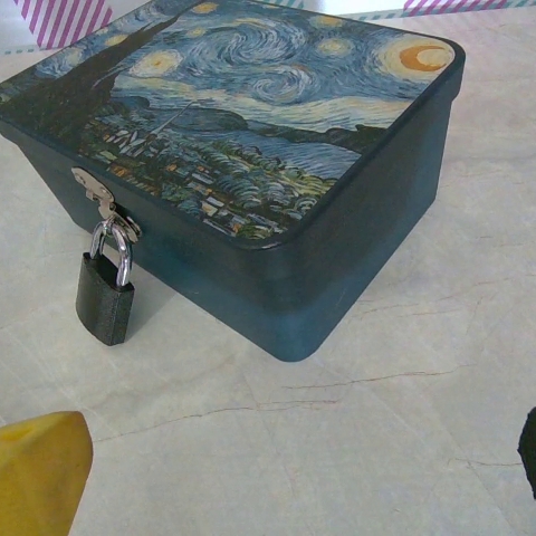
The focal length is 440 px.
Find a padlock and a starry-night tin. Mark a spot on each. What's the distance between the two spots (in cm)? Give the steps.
Padlock: at (106, 290), depth ≈ 17.7 cm
Starry-night tin: at (267, 136), depth ≈ 14.7 cm
Difference across the image ≈ 8.6 cm
Depth difference = 17.7 - 14.7 = 3.0 cm
Straight-line distance = √(difference across the image² + depth difference²) = √(8.6² + 3.0²) = 9.1 cm
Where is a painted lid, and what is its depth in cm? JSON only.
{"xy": [232, 108], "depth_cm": 16.0}
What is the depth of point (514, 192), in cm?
22.2
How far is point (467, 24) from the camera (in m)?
0.339
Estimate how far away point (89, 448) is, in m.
0.095
